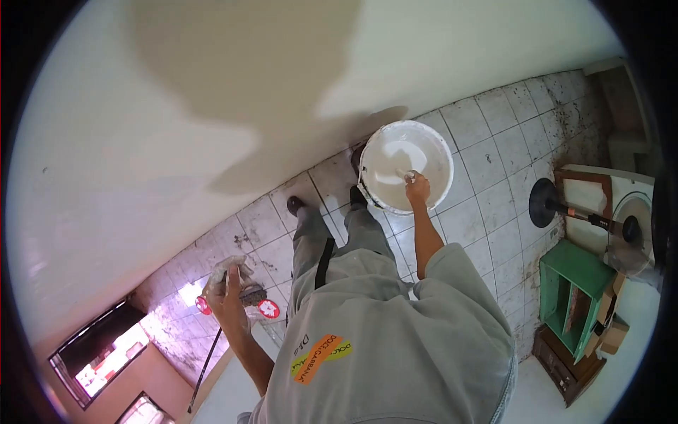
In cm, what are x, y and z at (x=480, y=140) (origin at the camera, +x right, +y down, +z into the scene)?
(91.5, -51.8, 111.8)

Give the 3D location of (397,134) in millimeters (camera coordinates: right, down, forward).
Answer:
(182, -268, 626)

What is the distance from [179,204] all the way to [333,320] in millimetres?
675

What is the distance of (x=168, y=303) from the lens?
6.390 ft

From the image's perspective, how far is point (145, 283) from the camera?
1.849m

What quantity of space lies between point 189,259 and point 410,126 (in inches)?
77.38

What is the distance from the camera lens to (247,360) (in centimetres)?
26.4

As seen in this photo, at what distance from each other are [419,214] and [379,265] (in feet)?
0.594

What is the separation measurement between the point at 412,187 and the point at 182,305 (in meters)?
2.542

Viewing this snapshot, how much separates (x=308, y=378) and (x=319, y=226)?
829 mm

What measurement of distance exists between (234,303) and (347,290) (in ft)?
0.682

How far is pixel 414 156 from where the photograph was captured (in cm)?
74.0

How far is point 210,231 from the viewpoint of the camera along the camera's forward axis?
152.8cm

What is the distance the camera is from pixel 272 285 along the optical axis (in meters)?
1.546

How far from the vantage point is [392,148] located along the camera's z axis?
727mm

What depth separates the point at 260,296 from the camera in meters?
1.565

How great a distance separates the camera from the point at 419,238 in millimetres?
473

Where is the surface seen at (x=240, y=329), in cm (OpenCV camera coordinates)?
(-13.9, 15.4, 25.4)
